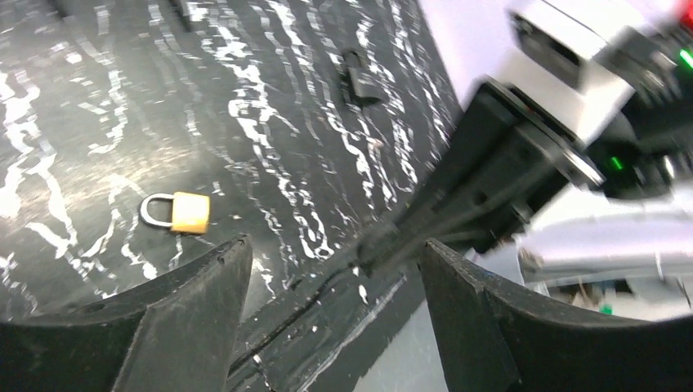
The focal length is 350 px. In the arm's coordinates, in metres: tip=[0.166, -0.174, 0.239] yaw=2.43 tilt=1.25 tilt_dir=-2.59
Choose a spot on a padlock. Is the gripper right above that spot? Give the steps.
Padlock: pixel (191, 204)
Going straight down, the gripper lands at: (160, 266)
Gap right in the picture ≈ 0.016 m
Gap up in the picture ≈ 0.058 m
Picture right, in the arm's axes = (cos(yaw), sin(yaw)) = (cos(2.43), sin(2.43)) = (-0.757, 0.653)
Picture up, in the arm's axes = (-sin(yaw), cos(yaw)) = (-0.653, -0.757)
Move = gap right · picture right + gap up · picture up = 0.016 · (-0.757, 0.653) + 0.058 · (-0.653, -0.757) = (-0.050, -0.033) m
Goal = tip + move = (0.166, -0.174) + (-0.050, -0.033) = (0.116, -0.207) m
Length of the move = √((-0.050)² + (-0.033)²) = 0.060 m
Lined up (within 0.02 m)? 0.060 ≥ 0.02, so no
